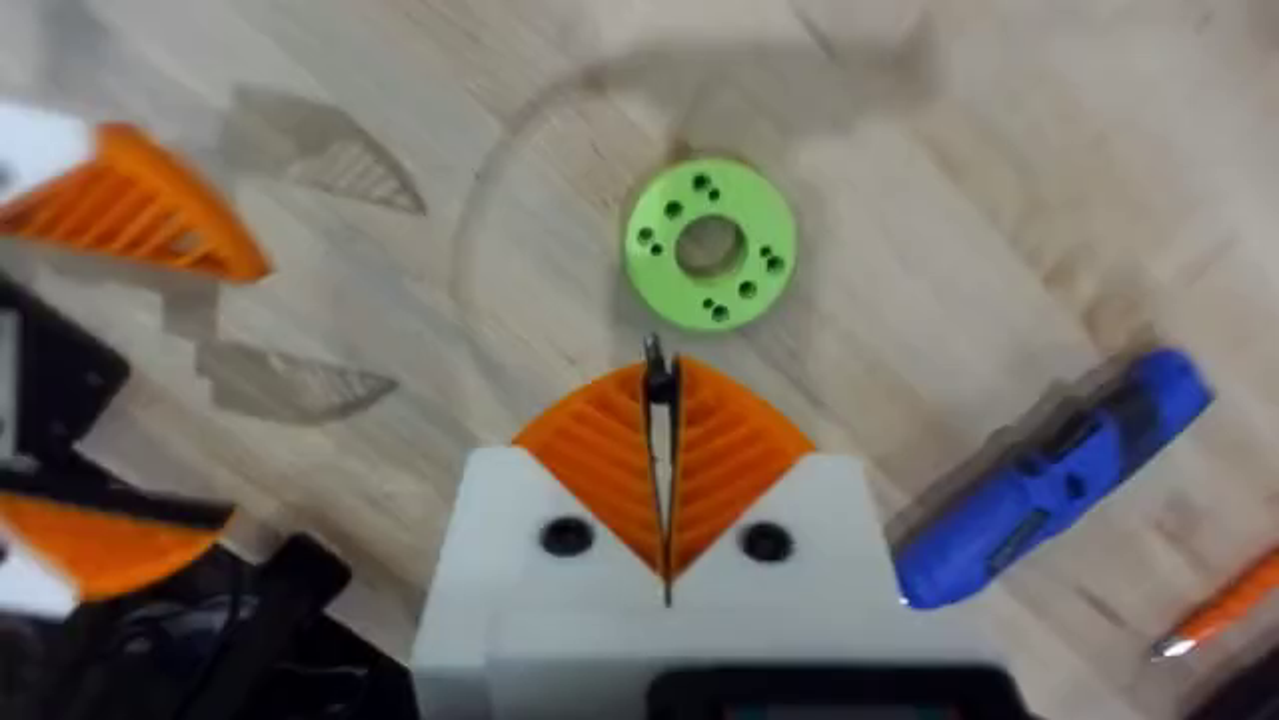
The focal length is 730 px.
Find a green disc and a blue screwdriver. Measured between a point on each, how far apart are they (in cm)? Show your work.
Green disc: at (708, 299), depth ~ 39.1 cm
Blue screwdriver: at (1076, 461), depth ~ 40.9 cm
Gap across the image ~ 22.6 cm
Depth gap = 40.9 - 39.1 = 1.8 cm
Straight-line distance = sqrt(gap across the image**2 + depth gap**2) = sqrt(22.6**2 + 1.8**2) = 22.7 cm
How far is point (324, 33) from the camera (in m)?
0.35
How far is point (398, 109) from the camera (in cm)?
36.9
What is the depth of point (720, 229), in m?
0.39
